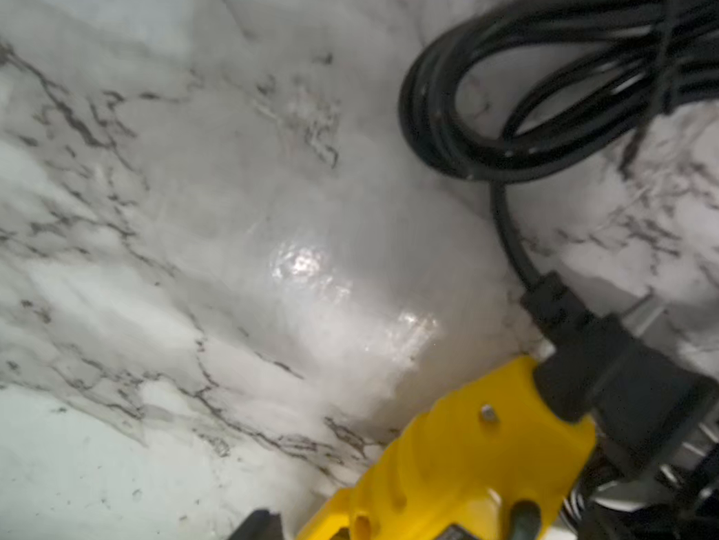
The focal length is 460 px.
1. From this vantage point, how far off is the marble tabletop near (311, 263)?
Roughly 11.1 centimetres
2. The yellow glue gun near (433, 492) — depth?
Roughly 9.4 centimetres
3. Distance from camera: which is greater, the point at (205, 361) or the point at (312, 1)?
The point at (205, 361)
